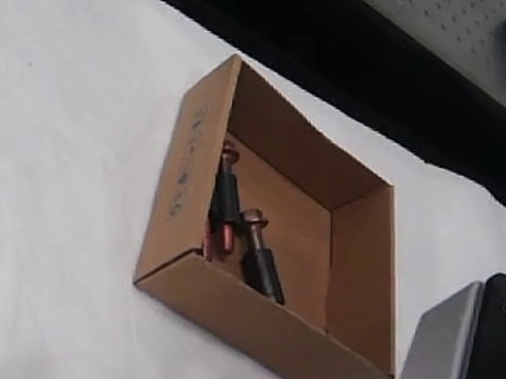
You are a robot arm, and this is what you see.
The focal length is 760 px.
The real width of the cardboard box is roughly 15.9 cm.
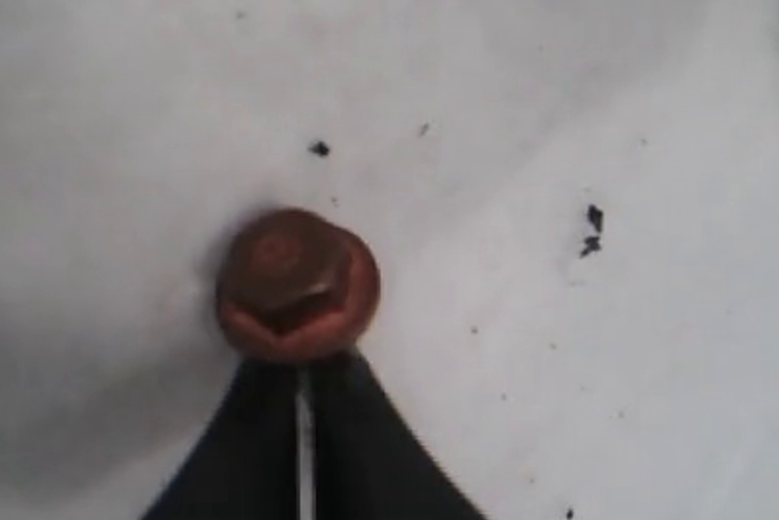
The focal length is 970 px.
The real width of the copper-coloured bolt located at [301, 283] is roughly 1.9 cm.
